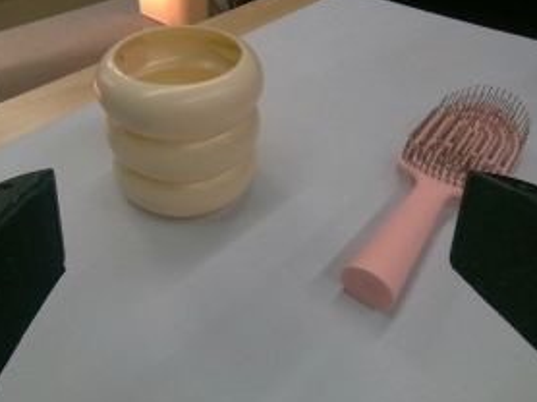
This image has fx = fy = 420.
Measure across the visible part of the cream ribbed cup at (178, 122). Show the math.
True size ≈ 12.5 cm
Opposite edges: (178, 28), (178, 215)
Apparent size = 215 - 28 = 187 px
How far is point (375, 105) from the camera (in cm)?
37.9
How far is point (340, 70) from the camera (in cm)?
42.8
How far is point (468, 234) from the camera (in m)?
0.09
